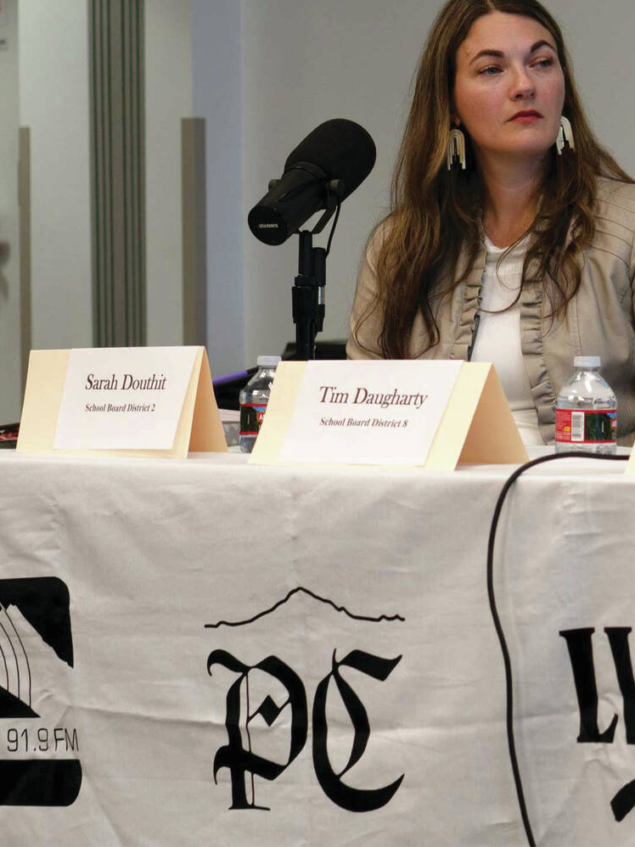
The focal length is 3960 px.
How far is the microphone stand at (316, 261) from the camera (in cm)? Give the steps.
Opposite edges: (328, 183), (302, 360)
Physical span parallel to the image plane ≈ 18.0 cm
Apparent span = √((328 - 302)² + (360 - 183)²) = 179 px
Distance = focal length × physical span / apparent span = 3960 × 18.0 / 179 = 398.2 cm
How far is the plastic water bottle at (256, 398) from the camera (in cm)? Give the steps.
Opposite edges: (268, 355), (241, 450)
Physical span parallel to the image plane ≈ 9.8 cm
Apparent span = √((268 - 241)² + (450 - 355)²) = 99 px
Distance = focal length × physical span / apparent span = 3960 × 9.8 / 99 = 392.0 cm
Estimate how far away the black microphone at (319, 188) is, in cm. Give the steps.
Opposite edges: (256, 237), (365, 129)
Physical span parallel to the image plane ≈ 15.4 cm
Apparent span = √((365 - 256)² + (237 - 129)²) = 153 px
Distance = focal length × physical span / apparent span = 3960 × 15.4 / 153 = 398.6 cm
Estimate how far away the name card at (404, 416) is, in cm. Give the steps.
Opposite edges: (250, 451), (525, 449)
Physical span parallel to the image plane ≈ 25.2 cm
Apparent span = √((525 - 250)² + (451 - 449)²) = 275 px
Distance = focal length × physical span / apparent span = 3960 × 25.2 / 275 = 362.9 cm
